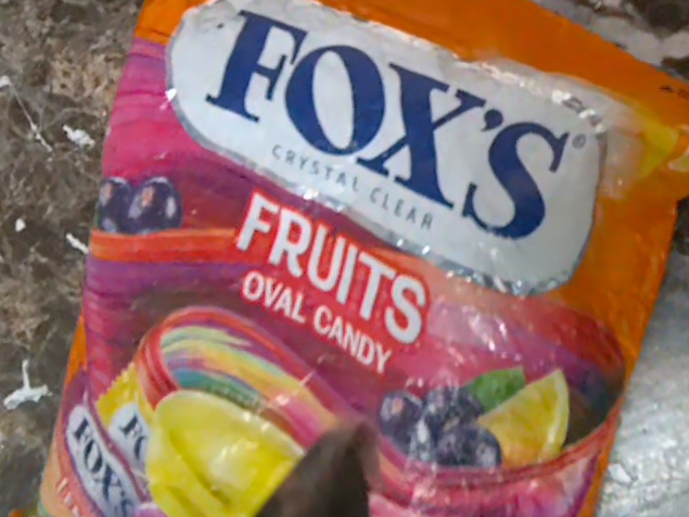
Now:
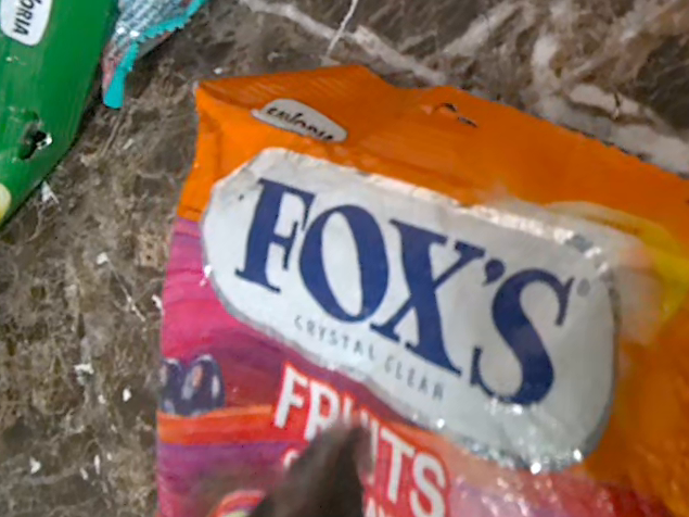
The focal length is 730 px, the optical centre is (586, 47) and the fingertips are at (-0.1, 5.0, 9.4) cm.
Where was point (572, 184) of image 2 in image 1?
[560, 58]
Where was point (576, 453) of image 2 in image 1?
[553, 282]
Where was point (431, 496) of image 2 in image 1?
[408, 313]
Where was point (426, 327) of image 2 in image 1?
[420, 164]
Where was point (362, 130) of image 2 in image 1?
out of view
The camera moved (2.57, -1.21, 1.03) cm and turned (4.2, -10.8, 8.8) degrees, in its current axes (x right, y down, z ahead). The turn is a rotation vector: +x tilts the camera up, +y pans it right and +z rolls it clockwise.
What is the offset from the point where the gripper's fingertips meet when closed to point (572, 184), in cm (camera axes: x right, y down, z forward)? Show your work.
In image 1: (560, 58)
Lens distortion: small
With the camera's turn undone = (560, 58) rotated by (-4.2, 10.8, -8.8) degrees = (704, 105)
Parallax in x = 704 - 572 = 132 px
Pixels from centre = 704 - 586 = 118 px
Depth = (focal length * move right - pixels from centre * move ahead) / parallax = (730 * 2.57 - 118 * 1.03) / 132 = (1876.1 - 121.54) / 132 = 1754.56 / 132 = 13.3 cm
Right of the camera ≈ -0.2 cm
Down from the camera ≈ 2.3 cm
From the fingertips = (right, down, depth) - fingertips = (-0.2, 2.3, 13.3) - (-0.1, 5.0, 9.4) = (-0.1, -2.7, 3.9) cm
Between the fingers? no
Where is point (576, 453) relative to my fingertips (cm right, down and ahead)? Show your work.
In image 1: (553, 282)
Lens distortion: small
With the camera's turn undone = (553, 282) rotated by (-4.2, 10.8, -8.8) degrees = (734, 338)
Parallax in x = 734 - 576 = 158 px
Pixels from centre = 734 - 586 = 148 px
Depth = (focal length * move right - pixels from centre * move ahead) / parallax = (730 * 2.57 - 148 * 1.03) / 158 = (1876.1 - 152.44) / 158 = 1723.66 / 158 = 10.9 cm
Right of the camera ≈ -0.1 cm
Down from the camera ≈ 5.7 cm
From the fingertips = (right, down, depth) - fingertips = (-0.1, 5.7, 10.9) - (-0.1, 5.0, 9.4) = (0.0, 0.7, 1.5) cm
Between the fingers? maybe
